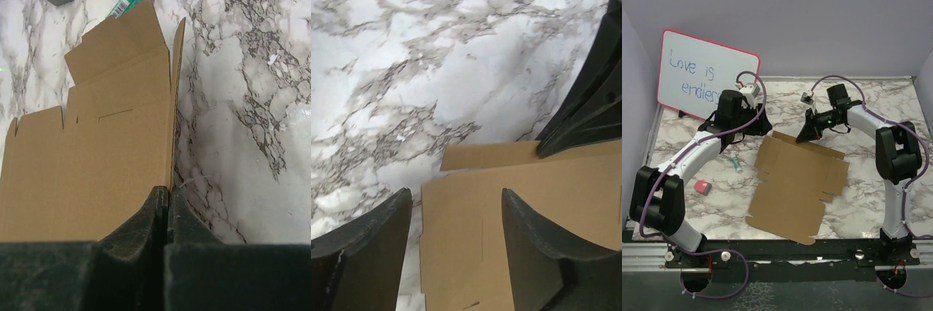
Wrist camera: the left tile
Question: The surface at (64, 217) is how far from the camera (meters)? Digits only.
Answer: 0.280

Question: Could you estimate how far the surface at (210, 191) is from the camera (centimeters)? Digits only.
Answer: 21.8

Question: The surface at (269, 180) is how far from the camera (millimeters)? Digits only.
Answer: 192

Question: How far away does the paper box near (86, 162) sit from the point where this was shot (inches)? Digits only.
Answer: 10.7

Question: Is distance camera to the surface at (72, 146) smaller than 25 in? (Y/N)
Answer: Y

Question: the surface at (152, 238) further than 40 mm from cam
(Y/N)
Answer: Y

